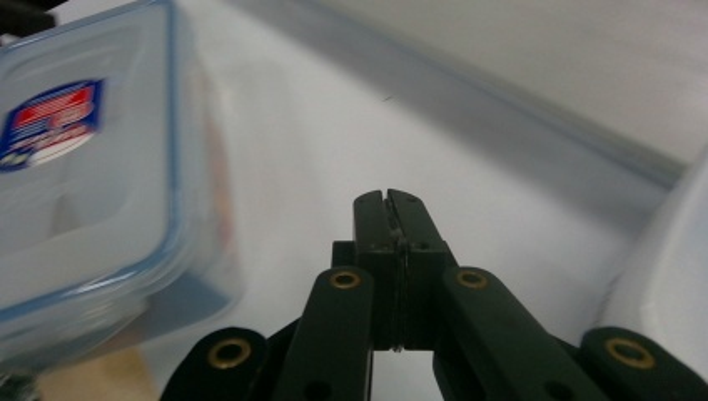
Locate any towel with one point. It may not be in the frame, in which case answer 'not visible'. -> not visible
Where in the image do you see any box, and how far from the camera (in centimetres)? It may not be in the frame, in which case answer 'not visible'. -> (85, 167), 14.9 cm
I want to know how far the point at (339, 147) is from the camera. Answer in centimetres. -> 22.3
